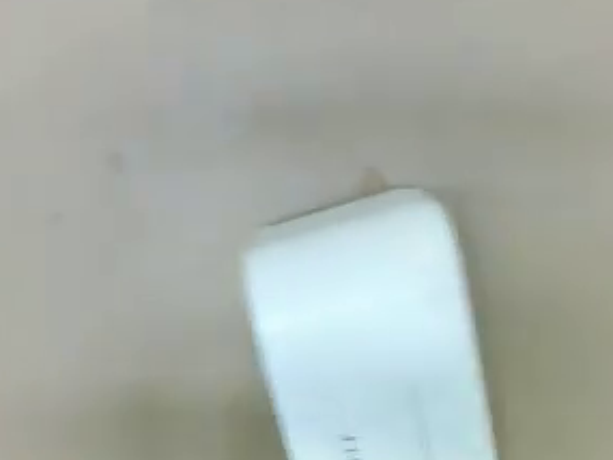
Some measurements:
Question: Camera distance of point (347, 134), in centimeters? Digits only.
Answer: 23.4

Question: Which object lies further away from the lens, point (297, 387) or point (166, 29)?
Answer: point (166, 29)

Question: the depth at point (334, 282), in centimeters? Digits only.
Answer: 17.0

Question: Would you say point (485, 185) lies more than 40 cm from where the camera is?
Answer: no

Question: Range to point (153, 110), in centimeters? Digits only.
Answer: 23.2

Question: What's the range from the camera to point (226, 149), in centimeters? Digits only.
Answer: 23.3

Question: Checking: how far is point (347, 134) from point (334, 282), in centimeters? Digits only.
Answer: 7.6

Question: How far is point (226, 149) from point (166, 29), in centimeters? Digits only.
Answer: 4.1

